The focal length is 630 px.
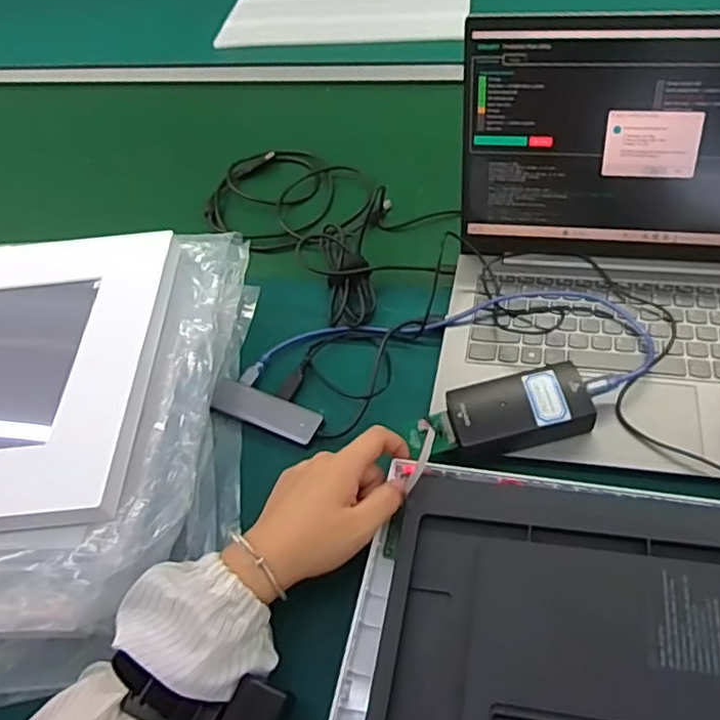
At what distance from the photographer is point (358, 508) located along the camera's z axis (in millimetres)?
427

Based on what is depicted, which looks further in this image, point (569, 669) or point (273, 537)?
point (273, 537)

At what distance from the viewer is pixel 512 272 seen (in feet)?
1.92

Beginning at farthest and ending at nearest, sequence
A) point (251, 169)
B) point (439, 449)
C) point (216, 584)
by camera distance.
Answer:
point (251, 169) → point (439, 449) → point (216, 584)

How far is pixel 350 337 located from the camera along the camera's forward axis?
1.896ft

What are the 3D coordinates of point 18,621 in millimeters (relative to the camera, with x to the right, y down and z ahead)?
(-213, 164, 426)

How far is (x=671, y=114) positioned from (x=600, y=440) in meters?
0.28

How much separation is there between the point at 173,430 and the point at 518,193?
0.36m

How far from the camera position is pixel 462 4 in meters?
0.98

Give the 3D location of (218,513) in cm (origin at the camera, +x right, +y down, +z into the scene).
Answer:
(-10.7, 11.8, 50.3)

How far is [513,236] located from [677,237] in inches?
5.91

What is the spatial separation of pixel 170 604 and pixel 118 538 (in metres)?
0.07

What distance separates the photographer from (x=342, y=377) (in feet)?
1.82

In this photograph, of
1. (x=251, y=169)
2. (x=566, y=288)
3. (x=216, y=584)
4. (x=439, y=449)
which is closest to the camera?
(x=216, y=584)

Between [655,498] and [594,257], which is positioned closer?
[655,498]

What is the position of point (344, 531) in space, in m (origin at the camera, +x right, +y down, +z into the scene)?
(-0.009, 0.111, 0.418)

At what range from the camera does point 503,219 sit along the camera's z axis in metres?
0.58

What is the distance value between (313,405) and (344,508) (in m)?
0.14

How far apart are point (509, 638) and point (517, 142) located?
0.40 m

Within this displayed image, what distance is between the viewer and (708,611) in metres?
0.36

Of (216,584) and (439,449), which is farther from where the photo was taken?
(439,449)

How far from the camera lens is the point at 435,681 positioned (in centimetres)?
38.2

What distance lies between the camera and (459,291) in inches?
22.89
